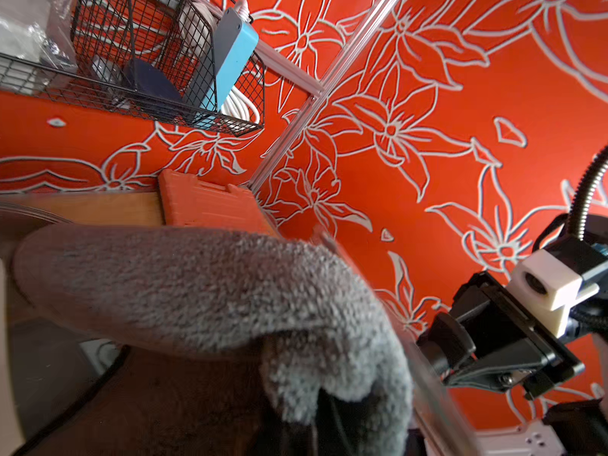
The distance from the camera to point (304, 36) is 0.58 m.
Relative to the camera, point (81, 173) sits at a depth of 0.49 m.
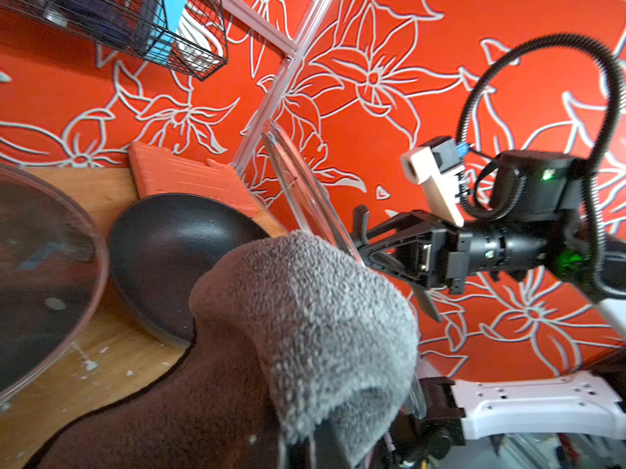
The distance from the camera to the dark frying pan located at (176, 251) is 0.48 m.
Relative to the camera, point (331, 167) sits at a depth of 0.78 m.
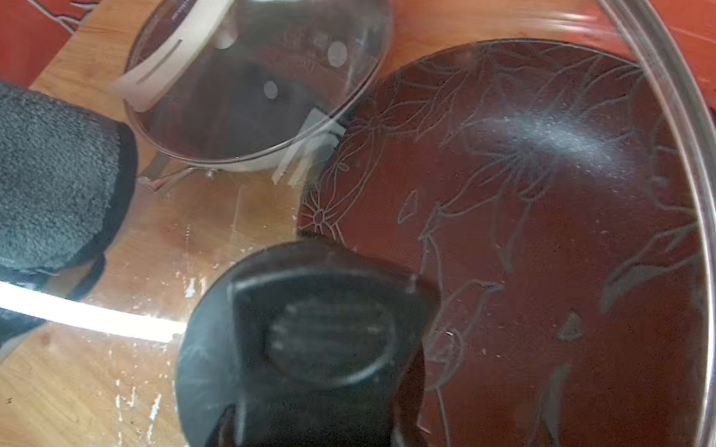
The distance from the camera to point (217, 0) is 0.37 m.
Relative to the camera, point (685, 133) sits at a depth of 0.14 m.
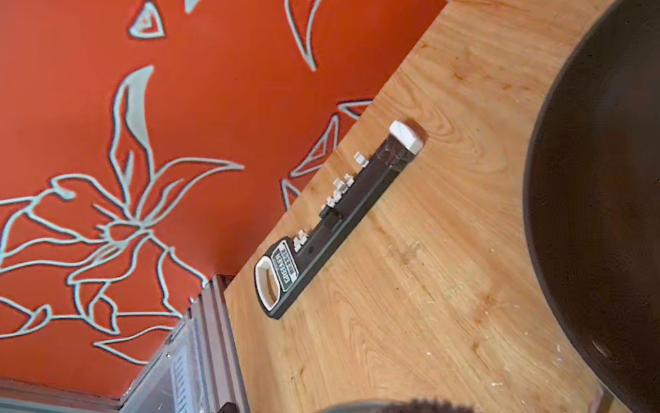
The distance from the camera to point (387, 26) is 0.62 m.
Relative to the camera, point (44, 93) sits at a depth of 0.53 m.
